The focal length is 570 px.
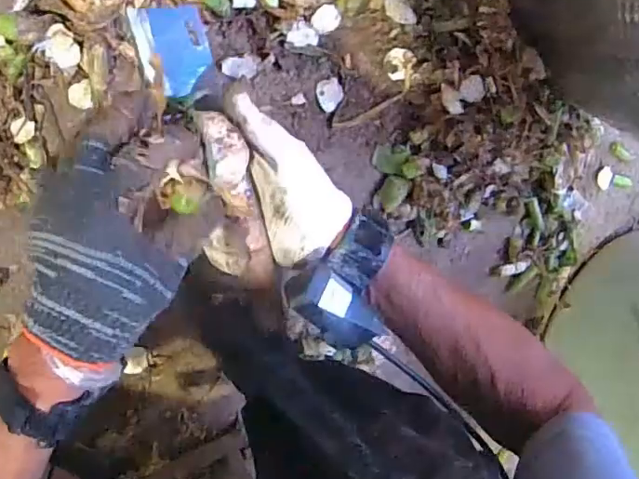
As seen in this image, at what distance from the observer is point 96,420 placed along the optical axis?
63.1 cm

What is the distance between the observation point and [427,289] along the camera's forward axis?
0.409 metres

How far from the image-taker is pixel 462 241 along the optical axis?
722mm

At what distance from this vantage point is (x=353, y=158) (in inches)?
24.76

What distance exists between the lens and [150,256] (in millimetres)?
308

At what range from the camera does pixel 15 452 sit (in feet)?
0.967

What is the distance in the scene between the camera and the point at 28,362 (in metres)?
0.294

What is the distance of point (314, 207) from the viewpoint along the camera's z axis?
39.2cm

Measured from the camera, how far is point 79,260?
0.285 meters
